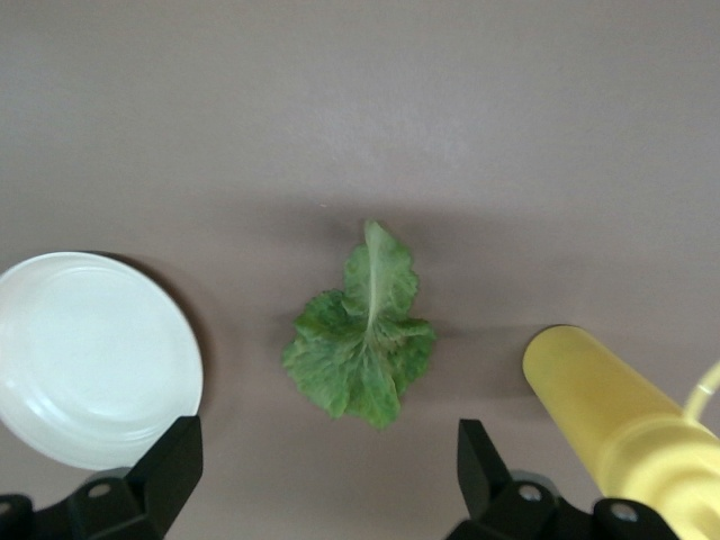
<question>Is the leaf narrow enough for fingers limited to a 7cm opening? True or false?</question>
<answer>false</answer>
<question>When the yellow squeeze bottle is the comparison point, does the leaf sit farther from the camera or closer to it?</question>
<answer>farther</answer>
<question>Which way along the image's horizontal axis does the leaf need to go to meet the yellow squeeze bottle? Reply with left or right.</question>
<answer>right</answer>
